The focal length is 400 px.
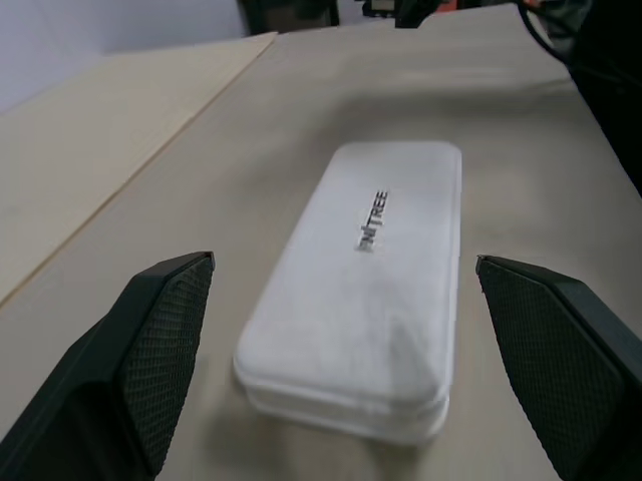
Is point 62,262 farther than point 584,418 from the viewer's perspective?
Yes

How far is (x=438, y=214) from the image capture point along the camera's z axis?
0.671 feet

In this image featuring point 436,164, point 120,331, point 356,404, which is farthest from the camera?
point 436,164

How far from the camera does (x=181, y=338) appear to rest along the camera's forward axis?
79 mm

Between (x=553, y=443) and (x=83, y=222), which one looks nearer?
(x=553, y=443)

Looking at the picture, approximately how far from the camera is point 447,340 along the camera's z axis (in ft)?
0.471

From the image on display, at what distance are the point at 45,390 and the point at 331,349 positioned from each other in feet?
0.337

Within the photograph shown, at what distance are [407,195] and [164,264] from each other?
0.520 ft

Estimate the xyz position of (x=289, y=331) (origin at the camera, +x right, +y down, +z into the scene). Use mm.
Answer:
(-12, 35, 156)

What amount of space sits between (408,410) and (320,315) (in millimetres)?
50

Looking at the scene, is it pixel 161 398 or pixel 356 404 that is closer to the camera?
pixel 161 398

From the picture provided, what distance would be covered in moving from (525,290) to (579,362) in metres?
0.020

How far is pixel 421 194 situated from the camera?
219 millimetres

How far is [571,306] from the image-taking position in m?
0.068

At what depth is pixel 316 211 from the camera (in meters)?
0.219

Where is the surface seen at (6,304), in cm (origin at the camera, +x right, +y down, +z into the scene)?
(-21.5, 4.2, 26.7)

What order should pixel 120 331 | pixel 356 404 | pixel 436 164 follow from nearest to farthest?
pixel 120 331 → pixel 356 404 → pixel 436 164

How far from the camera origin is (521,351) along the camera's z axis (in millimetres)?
82

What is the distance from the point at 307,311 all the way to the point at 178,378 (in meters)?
0.089

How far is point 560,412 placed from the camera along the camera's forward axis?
69 mm

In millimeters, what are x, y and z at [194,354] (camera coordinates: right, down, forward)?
(-28, 25, 87)

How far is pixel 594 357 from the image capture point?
6.1cm

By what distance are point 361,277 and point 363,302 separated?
15mm
